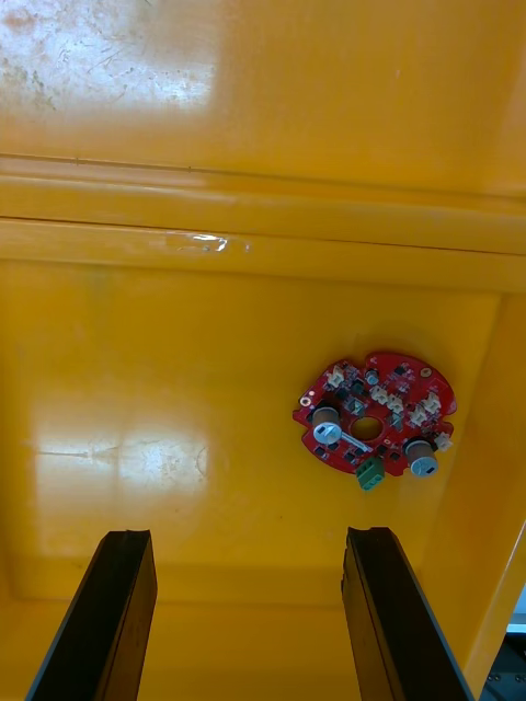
distance from camera to the spot at column 157, row 315 (m)? 0.24 metres.
The spot at column 351, row 301 is how far from the camera (m)? 0.24 metres.
Tell me: the spot at column 102, row 157 or the spot at column 231, row 395, which is nearer the camera? The spot at column 102, row 157.
How far do you reckon the spot at column 157, row 315 is from the spot at column 231, row 395 (m)? 0.06 metres.
How far into the scene is the spot at column 403, row 144, counting from the camera (m)? 0.21 metres.
Which is further into the scene, the spot at column 16, row 405 or the spot at column 220, row 657? The spot at column 220, row 657.
The spot at column 220, row 657 is how far from the spot at column 102, row 157 (m)? 0.33 metres.
